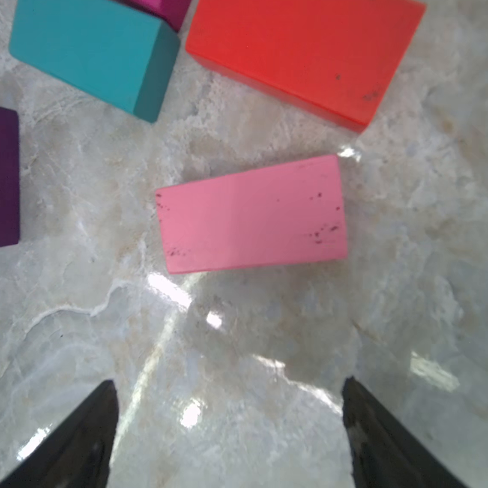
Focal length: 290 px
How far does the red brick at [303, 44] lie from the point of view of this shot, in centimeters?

8.1 cm

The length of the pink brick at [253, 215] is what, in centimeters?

6.1 cm

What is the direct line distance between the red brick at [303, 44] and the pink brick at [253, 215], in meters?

0.048 m

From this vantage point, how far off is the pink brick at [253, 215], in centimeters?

9.2 cm

